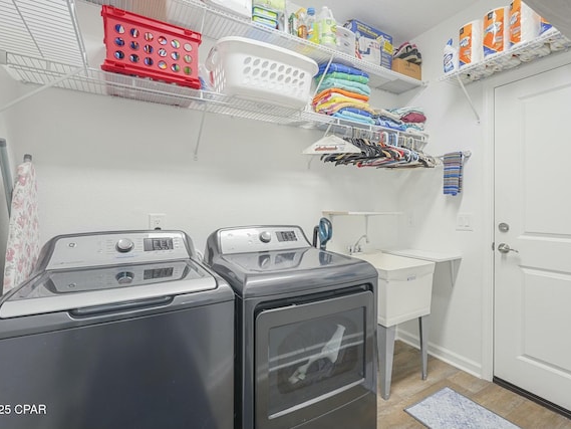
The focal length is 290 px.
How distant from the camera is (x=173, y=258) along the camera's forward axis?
1.36m

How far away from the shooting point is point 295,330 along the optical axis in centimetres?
118

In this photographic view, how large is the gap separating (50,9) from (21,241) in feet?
2.67

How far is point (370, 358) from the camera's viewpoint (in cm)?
134

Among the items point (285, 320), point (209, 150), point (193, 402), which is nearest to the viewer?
point (193, 402)

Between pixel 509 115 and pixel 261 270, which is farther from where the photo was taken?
pixel 509 115

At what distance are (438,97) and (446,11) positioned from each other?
62 cm

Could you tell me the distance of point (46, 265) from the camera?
1167mm

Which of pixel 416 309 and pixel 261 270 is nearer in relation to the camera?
pixel 261 270

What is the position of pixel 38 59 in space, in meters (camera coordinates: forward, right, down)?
(1.14, -0.94, -0.59)

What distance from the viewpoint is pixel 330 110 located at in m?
1.93

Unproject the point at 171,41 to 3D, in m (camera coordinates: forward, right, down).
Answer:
(1.31, -0.51, -0.77)

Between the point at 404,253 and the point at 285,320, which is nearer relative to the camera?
the point at 285,320

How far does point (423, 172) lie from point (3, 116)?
272 centimetres

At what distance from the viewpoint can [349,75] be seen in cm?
201

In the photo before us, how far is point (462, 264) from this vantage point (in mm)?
2209

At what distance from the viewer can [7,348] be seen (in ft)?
2.34

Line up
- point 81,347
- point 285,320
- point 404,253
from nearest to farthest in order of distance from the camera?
point 81,347, point 285,320, point 404,253

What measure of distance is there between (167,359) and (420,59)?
2880 millimetres

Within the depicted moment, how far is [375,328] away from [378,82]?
2077 millimetres

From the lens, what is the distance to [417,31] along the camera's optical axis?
8.10ft

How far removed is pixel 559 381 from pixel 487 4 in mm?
2557

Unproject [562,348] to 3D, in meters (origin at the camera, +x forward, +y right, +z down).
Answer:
(1.69, 1.69, 0.81)
